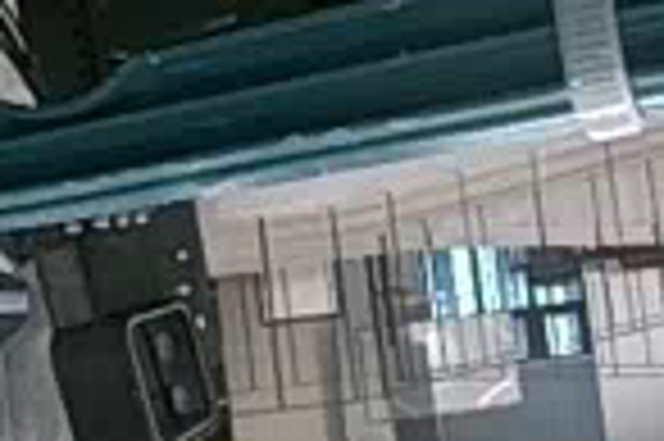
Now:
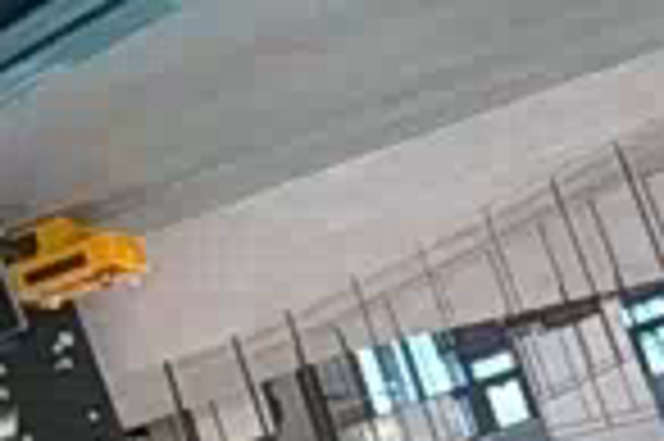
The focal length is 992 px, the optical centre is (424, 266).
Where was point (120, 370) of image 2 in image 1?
[214, 216]
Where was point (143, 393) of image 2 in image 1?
[228, 244]
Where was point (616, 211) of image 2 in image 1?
out of view
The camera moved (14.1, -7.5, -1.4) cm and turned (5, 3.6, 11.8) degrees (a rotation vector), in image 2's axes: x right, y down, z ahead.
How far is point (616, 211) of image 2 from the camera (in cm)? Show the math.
In image 1: out of view, so can't triangulate
Depth ≈ 501.2 cm
